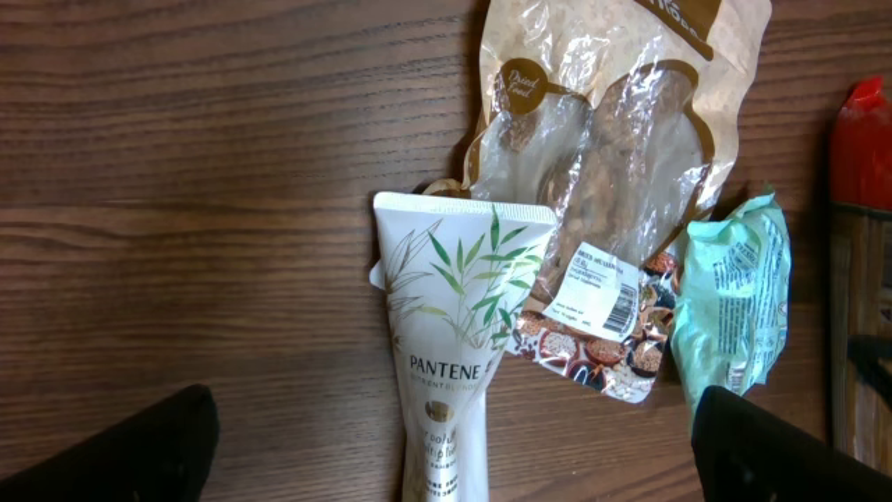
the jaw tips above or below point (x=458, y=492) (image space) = above
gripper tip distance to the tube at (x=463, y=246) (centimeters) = 11
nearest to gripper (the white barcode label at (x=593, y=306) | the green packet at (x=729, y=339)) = white barcode label
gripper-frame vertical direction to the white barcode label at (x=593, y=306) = down
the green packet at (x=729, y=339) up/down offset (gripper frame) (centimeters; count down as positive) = 8
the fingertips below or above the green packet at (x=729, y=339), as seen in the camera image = below
